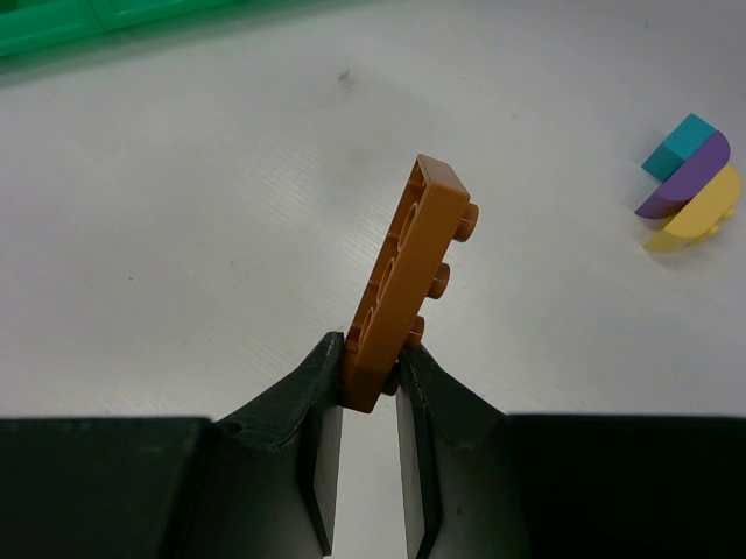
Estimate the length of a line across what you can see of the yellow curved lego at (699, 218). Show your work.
Real span ≈ 2.4 cm
Edges: (686, 204), (714, 233)
Span in the image = √((714 − 686)² + (233 − 204)²) = 40 px
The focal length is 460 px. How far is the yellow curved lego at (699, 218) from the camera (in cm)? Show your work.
Depth = focal length × real span ÷ span in the image = 460 × 2.4 ÷ 40 = 27.6 cm
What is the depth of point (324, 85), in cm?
38.1
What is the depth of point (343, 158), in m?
0.360
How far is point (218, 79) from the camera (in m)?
0.397
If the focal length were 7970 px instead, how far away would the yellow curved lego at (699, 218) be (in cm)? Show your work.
Depth = focal length × real span ÷ span in the image = 7970 × 2.4 ÷ 40 = 478.2 cm
